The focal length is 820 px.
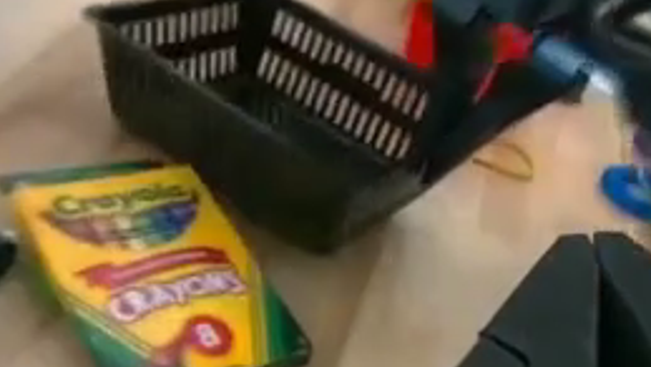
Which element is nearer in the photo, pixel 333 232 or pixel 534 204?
pixel 333 232

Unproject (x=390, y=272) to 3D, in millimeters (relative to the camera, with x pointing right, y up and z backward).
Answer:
(31, -40, -376)

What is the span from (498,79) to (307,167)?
88mm

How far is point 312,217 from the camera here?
0.357 metres

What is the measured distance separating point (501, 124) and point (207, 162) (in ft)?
0.422

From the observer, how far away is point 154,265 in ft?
1.042

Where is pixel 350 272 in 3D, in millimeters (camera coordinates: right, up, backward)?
(12, -39, -369)

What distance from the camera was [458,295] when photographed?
0.375 metres

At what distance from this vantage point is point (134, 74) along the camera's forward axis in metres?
0.376

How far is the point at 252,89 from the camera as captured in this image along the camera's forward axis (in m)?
0.454

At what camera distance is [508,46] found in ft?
1.087

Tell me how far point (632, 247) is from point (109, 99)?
35.5cm

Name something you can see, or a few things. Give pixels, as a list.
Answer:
- black mesh basket (250,111)

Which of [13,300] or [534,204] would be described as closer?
[13,300]

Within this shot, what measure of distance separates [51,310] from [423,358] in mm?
138

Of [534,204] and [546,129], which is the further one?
[546,129]

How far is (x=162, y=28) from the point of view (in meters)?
0.409

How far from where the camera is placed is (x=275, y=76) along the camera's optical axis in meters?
0.446
